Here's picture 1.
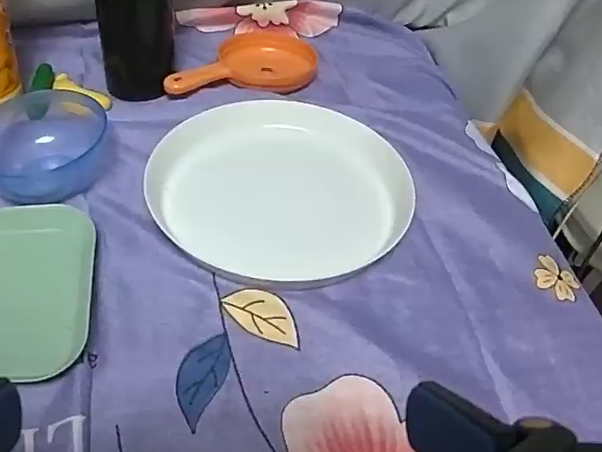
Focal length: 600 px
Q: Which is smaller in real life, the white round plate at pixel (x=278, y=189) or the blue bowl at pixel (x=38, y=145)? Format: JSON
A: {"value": "blue bowl"}
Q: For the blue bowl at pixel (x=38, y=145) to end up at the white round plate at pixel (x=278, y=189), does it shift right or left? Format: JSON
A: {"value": "right"}
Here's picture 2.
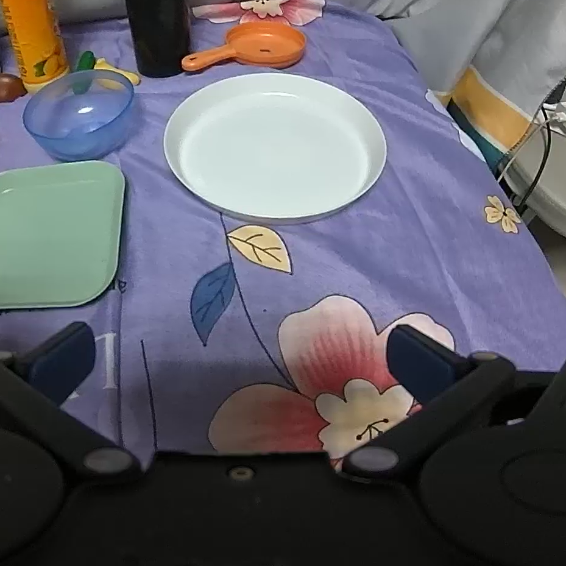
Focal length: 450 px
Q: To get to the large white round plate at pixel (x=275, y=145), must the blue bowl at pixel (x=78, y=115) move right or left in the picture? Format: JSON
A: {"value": "right"}
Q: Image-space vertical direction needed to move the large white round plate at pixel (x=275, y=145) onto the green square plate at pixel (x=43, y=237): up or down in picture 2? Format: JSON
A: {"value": "down"}
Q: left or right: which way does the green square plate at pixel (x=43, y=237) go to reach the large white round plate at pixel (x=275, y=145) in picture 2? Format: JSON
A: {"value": "right"}
